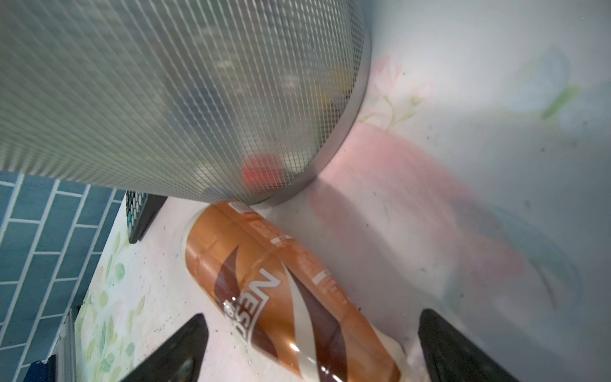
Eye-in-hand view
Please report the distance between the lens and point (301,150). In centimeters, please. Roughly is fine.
Maybe 14 centimeters.
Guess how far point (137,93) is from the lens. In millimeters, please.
Close to 78 millimeters.
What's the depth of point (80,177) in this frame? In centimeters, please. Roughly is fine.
It's roughly 11 centimeters from the lens.
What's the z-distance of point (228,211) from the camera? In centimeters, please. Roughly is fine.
13 centimeters or so.
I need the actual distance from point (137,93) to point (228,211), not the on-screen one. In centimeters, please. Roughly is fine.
My estimate is 7 centimeters.
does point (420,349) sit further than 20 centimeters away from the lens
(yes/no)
no
